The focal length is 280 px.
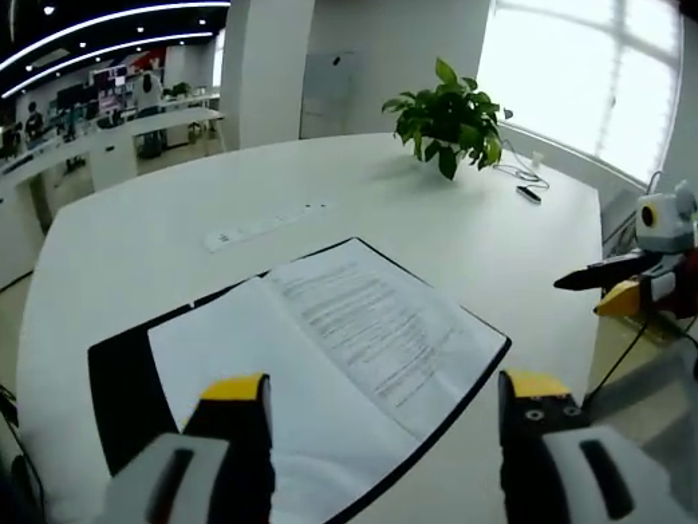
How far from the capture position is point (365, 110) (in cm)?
282.0

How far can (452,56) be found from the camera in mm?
1936

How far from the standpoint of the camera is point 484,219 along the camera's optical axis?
2.076ft

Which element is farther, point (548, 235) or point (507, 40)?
point (507, 40)

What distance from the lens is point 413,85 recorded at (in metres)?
2.32

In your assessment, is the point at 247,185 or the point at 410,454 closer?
the point at 410,454

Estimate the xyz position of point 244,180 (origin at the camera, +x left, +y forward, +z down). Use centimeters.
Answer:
(29.1, 71.5, -21.8)

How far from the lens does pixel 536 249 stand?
1.750 feet

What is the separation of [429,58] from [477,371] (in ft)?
9.16

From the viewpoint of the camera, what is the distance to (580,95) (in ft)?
4.40

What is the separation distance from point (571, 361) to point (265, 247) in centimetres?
51.7

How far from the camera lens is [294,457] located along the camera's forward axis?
0.674 ft

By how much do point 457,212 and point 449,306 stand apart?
364 millimetres

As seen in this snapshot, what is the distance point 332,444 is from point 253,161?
86.3 cm

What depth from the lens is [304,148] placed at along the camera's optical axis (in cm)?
101.8

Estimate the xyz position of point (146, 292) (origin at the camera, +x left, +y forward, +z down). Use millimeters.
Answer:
(314, 352, 51)

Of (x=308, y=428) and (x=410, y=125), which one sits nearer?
(x=308, y=428)
